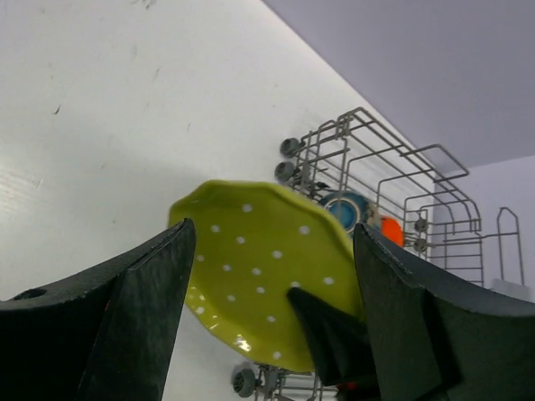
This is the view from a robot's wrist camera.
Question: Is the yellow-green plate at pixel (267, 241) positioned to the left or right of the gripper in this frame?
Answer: left

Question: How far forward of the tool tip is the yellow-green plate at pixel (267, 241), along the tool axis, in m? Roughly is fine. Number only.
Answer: 0.06

